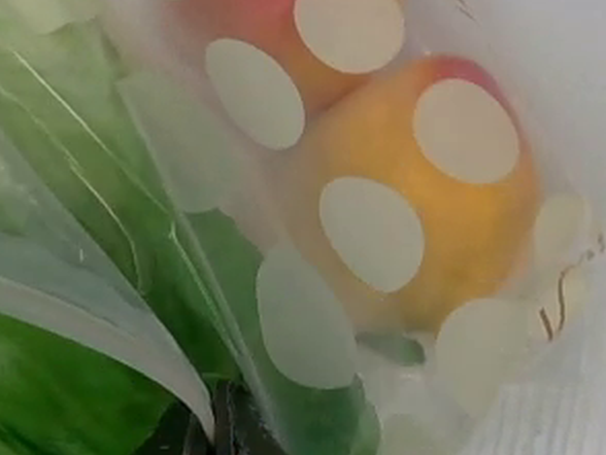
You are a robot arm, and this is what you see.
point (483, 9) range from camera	32.0 cm.
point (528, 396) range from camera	28.6 cm.
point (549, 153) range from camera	30.5 cm.
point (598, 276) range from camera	29.5 cm.
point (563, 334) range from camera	29.0 cm.
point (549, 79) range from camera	31.3 cm.
